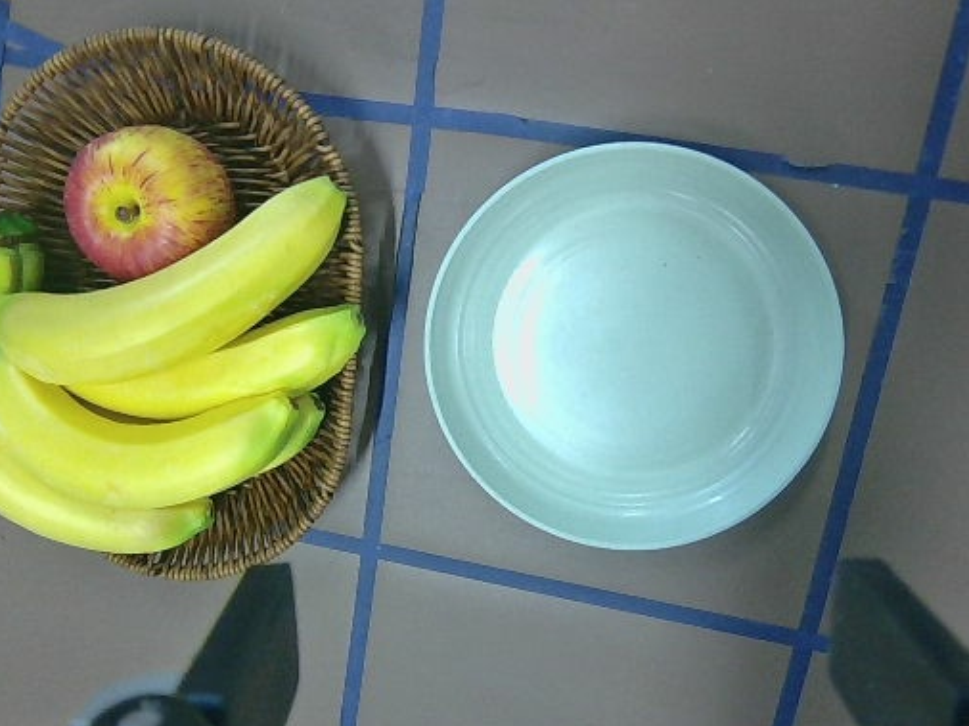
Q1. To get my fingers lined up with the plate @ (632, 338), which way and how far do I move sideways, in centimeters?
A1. right: 4.8

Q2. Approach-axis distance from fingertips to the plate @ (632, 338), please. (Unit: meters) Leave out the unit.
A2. 0.287

